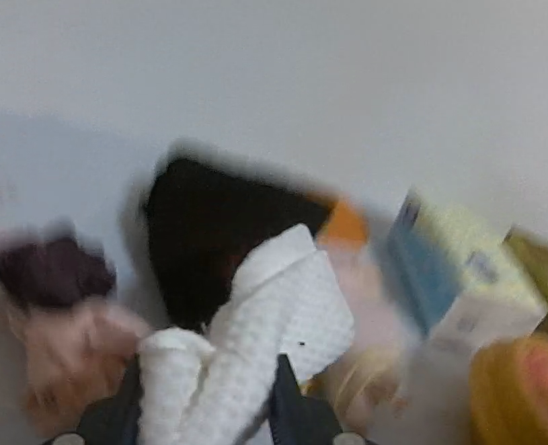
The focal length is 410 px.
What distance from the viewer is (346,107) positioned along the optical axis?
1.205 ft

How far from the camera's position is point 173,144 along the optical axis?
0.375 m

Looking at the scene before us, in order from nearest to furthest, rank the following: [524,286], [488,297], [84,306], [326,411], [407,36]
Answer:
1. [326,411]
2. [84,306]
3. [488,297]
4. [524,286]
5. [407,36]

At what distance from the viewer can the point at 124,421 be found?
0.079 meters

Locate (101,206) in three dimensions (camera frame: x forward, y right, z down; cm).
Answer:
(26.1, -11.6, -1.2)

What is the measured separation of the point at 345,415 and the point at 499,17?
37.4 centimetres

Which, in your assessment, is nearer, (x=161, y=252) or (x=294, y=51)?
(x=161, y=252)

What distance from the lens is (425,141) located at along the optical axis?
0.389 meters

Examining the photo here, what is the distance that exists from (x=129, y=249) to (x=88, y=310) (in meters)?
0.089

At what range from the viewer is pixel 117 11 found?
0.302m

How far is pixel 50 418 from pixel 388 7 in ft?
1.236

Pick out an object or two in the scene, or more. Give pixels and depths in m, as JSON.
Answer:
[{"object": "black fabric", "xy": [214, 234], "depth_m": 0.190}, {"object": "purple scrunchie", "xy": [50, 265], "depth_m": 0.152}, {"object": "white waffle cloth", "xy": [241, 362], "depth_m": 0.100}]

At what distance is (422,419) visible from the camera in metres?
0.199

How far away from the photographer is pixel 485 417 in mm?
167

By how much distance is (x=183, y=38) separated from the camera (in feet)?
1.057

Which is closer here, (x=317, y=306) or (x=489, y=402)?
(x=317, y=306)

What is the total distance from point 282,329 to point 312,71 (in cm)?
28.7

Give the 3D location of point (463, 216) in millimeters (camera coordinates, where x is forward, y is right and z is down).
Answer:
(334, 167, -8)
